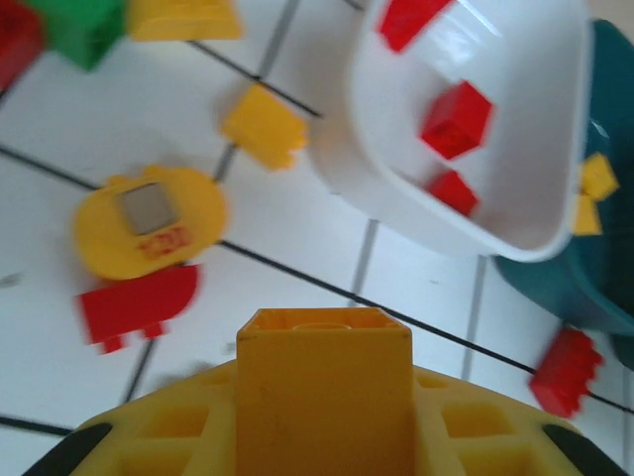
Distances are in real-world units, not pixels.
What's the spatial distance between pixel column 118, row 200 and pixel column 608, row 204? Reply in plain English. Roughly 16.9 inches in a straight line.
Would you say pixel column 464, row 427 or pixel column 105, row 346 is farther from the camera? Reply in plain English. I'd go with pixel column 105, row 346.
distance from camera to pixel column 569, row 235? Reply in plain English. That's 9.3 inches.
Between pixel column 48, row 279 and pixel column 365, row 40, what's the distance? Reply in plain English. It comes to 7.1 inches.
What's the range from the camera to pixel column 608, row 204? Reply in plain English. Close to 14.9 inches.
For this image, determine the depth of pixel column 48, row 279. Reply in plain English. Roughly 6.6 inches.
